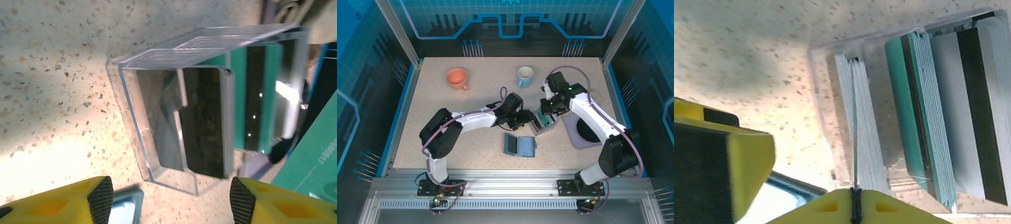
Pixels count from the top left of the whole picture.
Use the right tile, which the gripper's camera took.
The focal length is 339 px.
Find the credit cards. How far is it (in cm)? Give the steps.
Position in the image: (956, 118)
Edges: (968, 23), (999, 202)
Apparent size = sqrt((999 - 968)^2 + (202 - 23)^2) = 182 px
Real size: about 8.7 cm
Depth = focal length * real size / apparent size = 339 * 8.7 / 182 = 16.2 cm
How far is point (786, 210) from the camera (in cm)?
25.4
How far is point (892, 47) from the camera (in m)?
0.186
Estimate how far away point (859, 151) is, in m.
0.181
